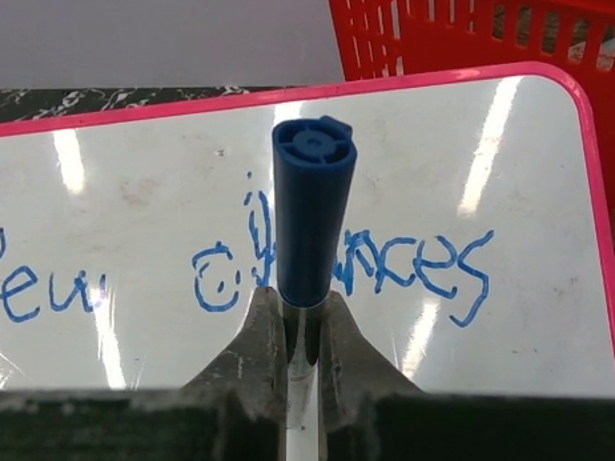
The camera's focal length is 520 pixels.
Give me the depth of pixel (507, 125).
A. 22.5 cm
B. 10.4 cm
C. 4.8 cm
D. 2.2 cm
A. 22.5 cm
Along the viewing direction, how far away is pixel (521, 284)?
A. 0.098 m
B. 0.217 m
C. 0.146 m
B. 0.217 m
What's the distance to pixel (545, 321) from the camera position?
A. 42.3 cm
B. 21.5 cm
B. 21.5 cm
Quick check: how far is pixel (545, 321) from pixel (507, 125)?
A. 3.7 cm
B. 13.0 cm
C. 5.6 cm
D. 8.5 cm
D. 8.5 cm
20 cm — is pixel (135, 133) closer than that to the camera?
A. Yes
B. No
B. No
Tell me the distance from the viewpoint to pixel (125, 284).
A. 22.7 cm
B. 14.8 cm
A. 22.7 cm
